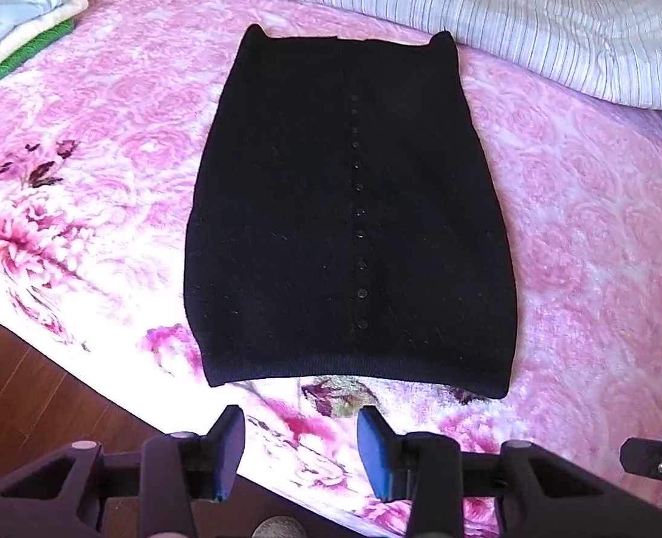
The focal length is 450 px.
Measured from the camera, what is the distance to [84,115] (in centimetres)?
64.5

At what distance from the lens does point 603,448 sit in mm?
414

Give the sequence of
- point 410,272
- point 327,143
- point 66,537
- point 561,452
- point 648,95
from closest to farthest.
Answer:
point 66,537 → point 561,452 → point 410,272 → point 327,143 → point 648,95

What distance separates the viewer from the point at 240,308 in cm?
46.6

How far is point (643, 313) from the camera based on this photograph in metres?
0.527

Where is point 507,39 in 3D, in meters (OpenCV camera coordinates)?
(0.362, -0.471, 0.785)

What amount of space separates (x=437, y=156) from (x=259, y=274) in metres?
0.320

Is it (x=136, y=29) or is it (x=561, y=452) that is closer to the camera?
(x=561, y=452)

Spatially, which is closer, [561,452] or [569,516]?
[569,516]

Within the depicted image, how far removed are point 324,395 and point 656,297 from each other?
51.4 centimetres

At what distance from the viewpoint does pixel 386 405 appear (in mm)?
430

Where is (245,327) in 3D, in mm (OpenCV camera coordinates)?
(-88, 60, 456)

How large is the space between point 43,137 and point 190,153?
272 mm

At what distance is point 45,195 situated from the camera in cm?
53.8

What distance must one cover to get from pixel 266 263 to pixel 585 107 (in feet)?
2.435

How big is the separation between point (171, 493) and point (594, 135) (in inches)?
35.77

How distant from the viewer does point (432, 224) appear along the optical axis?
0.550 m

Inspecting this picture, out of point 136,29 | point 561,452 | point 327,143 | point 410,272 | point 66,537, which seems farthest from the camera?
point 136,29

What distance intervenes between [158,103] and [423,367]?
0.578 metres

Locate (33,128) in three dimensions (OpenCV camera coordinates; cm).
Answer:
(-49.6, -25.1, 62.0)

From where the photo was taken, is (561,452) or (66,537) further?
(561,452)

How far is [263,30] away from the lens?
82.1 cm

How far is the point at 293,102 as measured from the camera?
0.672 m
